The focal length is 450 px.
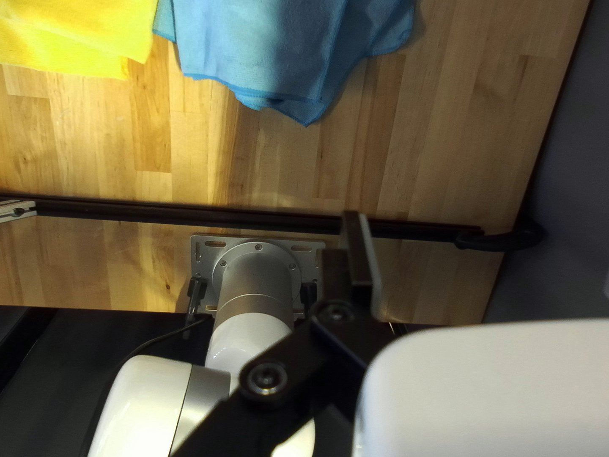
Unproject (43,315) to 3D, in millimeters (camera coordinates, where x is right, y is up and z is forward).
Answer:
(-597, -200, 1016)

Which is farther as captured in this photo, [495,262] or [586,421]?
[495,262]

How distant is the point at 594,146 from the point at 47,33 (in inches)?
24.20

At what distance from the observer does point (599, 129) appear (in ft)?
1.62

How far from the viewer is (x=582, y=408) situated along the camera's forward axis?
6.3 cm

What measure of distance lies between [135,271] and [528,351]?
61.3cm

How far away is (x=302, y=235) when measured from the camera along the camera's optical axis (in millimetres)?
612

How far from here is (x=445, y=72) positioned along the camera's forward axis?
0.55 meters

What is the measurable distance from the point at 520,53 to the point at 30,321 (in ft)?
3.42

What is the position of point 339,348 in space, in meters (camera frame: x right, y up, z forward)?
(0.007, -0.025, 0.094)

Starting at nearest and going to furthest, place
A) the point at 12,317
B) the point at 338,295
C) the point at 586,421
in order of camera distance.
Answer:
the point at 586,421 → the point at 338,295 → the point at 12,317

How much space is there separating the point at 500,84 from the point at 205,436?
23.01 inches

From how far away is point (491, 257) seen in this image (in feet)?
2.15

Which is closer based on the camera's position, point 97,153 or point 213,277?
point 97,153

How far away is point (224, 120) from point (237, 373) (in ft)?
1.00

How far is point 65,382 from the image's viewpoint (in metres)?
0.88

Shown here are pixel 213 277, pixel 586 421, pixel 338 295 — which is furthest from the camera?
pixel 213 277

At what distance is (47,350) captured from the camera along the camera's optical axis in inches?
37.25

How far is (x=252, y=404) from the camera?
0.291 feet

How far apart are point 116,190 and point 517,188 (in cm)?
53.4

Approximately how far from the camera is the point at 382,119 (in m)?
0.56

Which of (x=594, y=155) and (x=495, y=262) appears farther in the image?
(x=495, y=262)

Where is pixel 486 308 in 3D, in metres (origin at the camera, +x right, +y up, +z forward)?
(0.282, -0.124, 0.694)
